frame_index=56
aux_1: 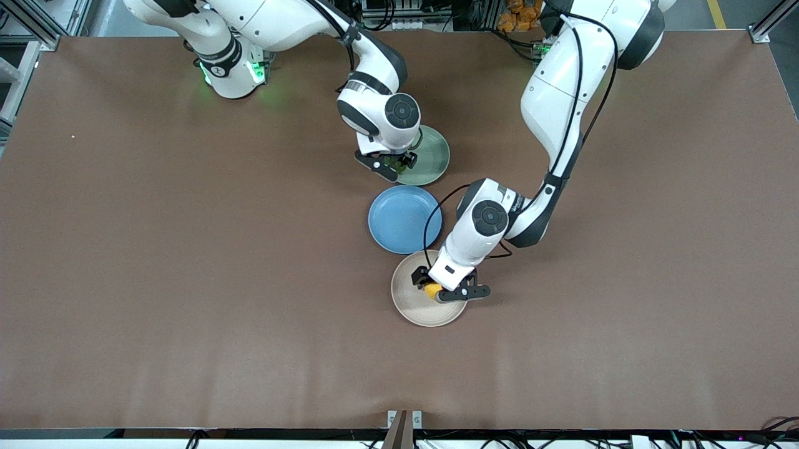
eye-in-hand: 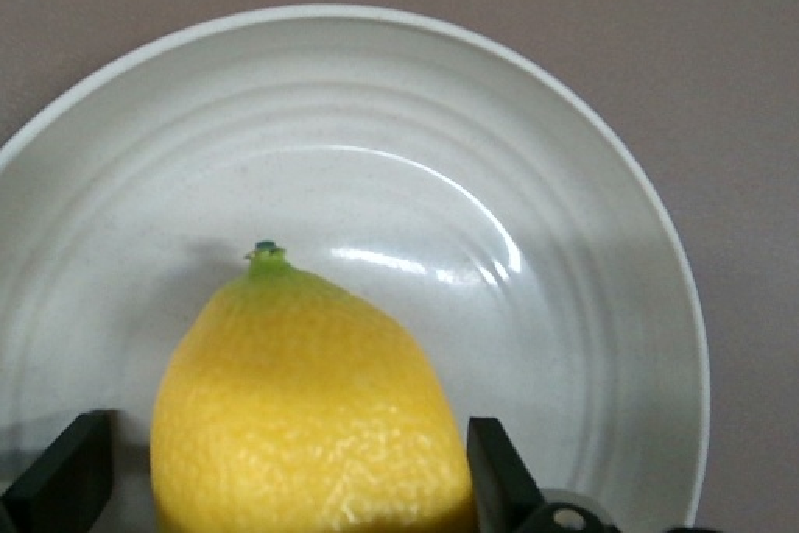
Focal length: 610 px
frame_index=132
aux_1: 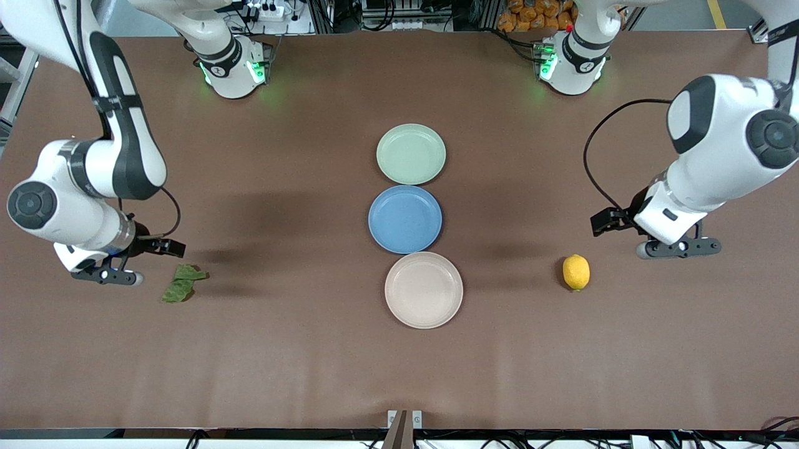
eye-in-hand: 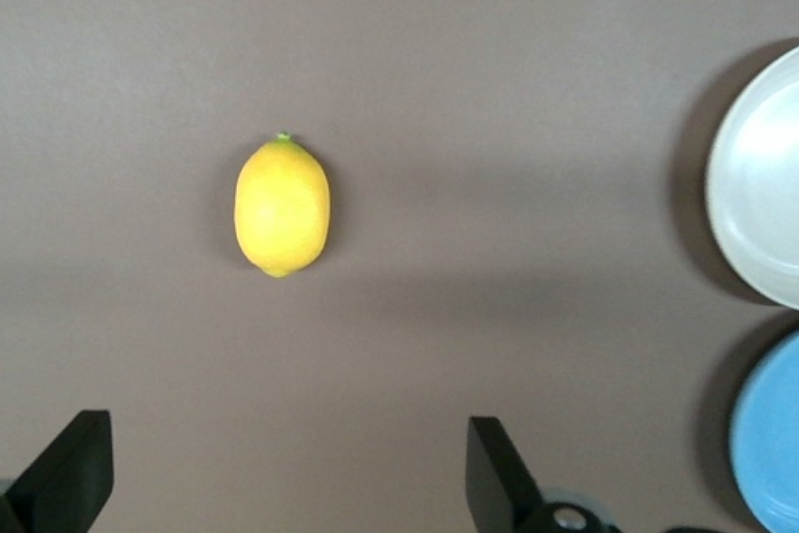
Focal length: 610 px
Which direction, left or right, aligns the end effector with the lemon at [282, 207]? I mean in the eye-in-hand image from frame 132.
left
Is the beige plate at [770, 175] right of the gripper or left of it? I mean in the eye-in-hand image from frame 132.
From what I can see, right.
